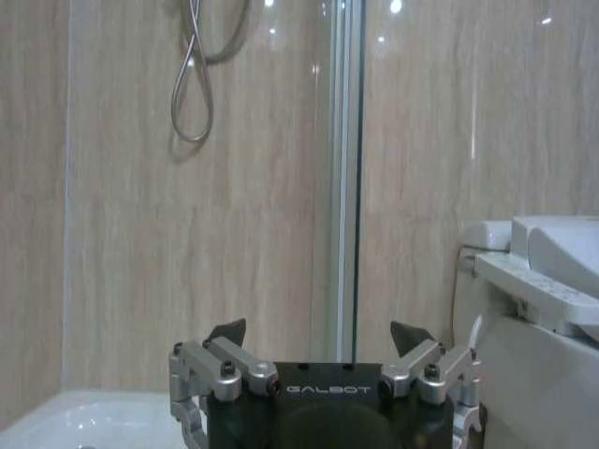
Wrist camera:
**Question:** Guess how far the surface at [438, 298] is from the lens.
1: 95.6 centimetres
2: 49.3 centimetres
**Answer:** 1

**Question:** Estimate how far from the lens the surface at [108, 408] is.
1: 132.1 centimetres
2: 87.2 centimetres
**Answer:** 2

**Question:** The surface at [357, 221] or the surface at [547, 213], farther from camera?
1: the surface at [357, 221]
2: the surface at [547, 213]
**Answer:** 2

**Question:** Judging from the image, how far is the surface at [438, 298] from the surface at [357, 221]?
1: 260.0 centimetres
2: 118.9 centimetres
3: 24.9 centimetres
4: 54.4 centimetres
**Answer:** 4

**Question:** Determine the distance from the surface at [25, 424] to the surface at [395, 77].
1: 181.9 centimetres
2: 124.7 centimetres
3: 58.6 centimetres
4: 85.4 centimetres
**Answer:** 2

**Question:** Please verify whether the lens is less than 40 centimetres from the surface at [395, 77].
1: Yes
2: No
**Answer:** 2

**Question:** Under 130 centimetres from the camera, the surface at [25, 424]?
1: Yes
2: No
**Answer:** 1

